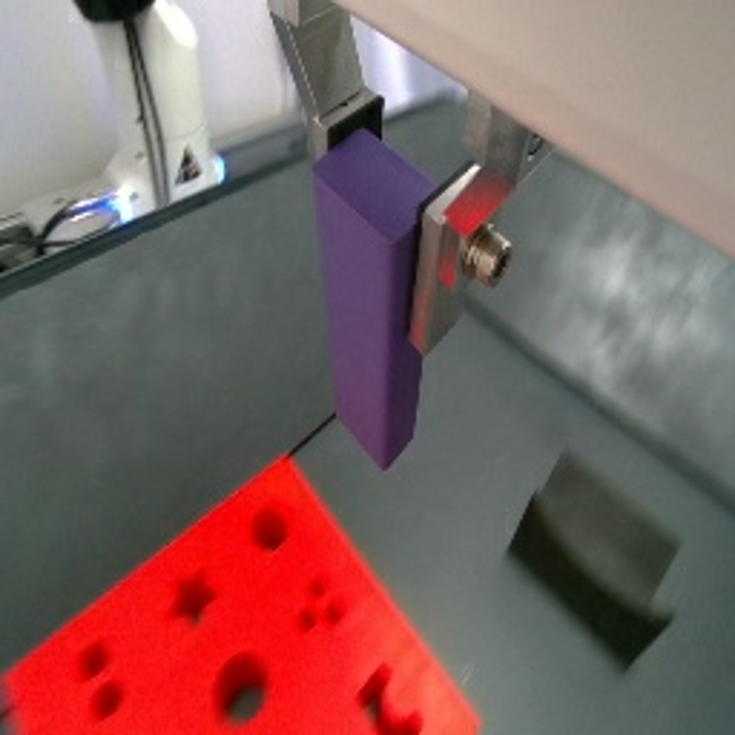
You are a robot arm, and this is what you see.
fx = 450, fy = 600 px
Need the closer of the surface at 403,475 and the surface at 265,592 to the camera.
=> The surface at 265,592
Need the closer of the surface at 618,429 and the surface at 334,193 to the camera.
=> The surface at 334,193
Need the closer of the surface at 403,173 and the surface at 610,592 to the camera.
=> The surface at 403,173
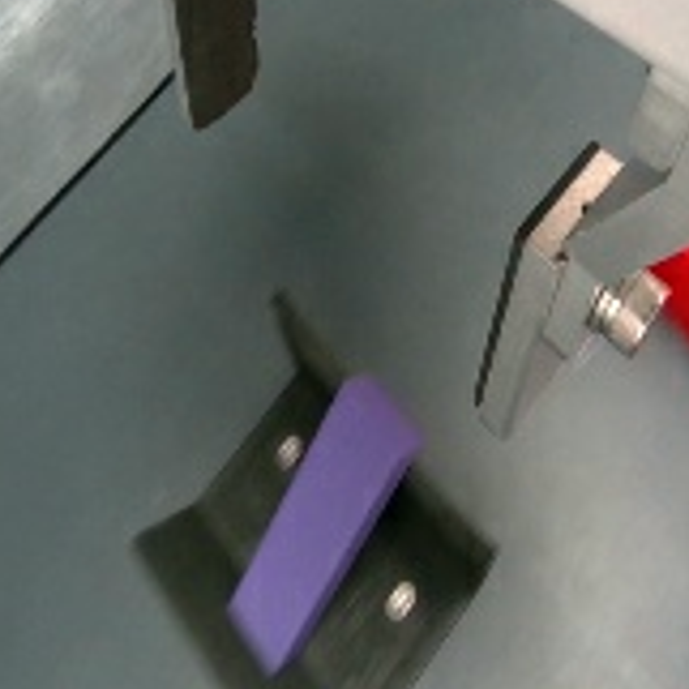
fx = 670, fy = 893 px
Need the closer of the surface at 545,481 and the surface at 160,32 to the camera.
=> The surface at 545,481
Need the closer of the surface at 10,618 and the surface at 532,87 to the camera.
=> The surface at 10,618
Need the closer of the surface at 104,305 and the surface at 353,507 to the camera.
=> The surface at 353,507
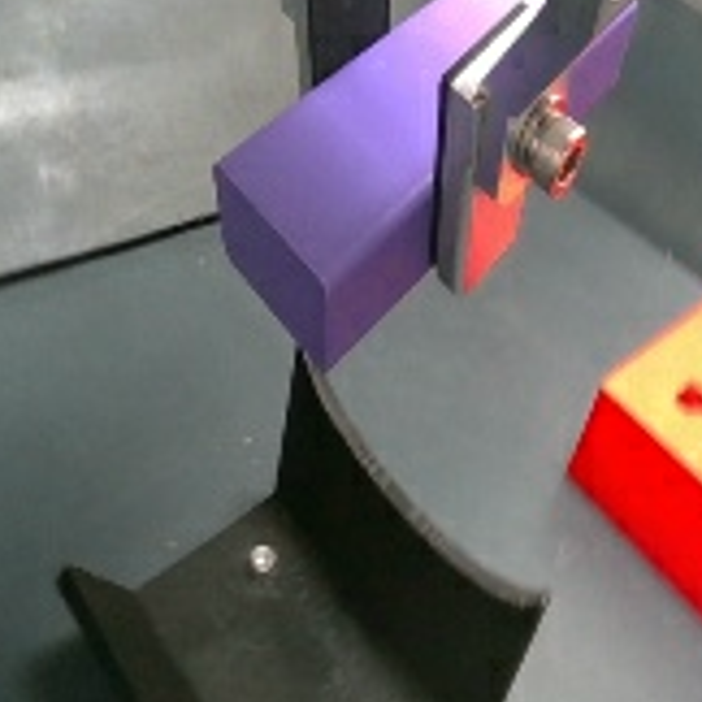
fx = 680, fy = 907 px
Need the closer of the surface at 231,75 and the surface at 210,665 to the camera.
=> The surface at 210,665
Need the closer of the surface at 591,678 and the surface at 262,682 to the camera.
=> The surface at 262,682
Need the closer of the surface at 634,396 and the surface at 366,669 to the camera.
=> The surface at 366,669
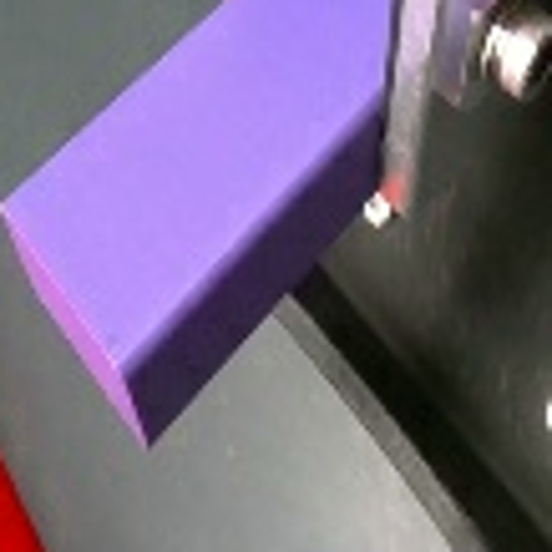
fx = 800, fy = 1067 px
Need the closer of the surface at 200,463 and the surface at 22,346 to the camera.
=> The surface at 200,463
Need the closer of the surface at 503,27 and the surface at 17,159 to the camera.
=> The surface at 503,27
Need the closer of the surface at 346,372 and the surface at 113,417 to the camera.
=> The surface at 346,372
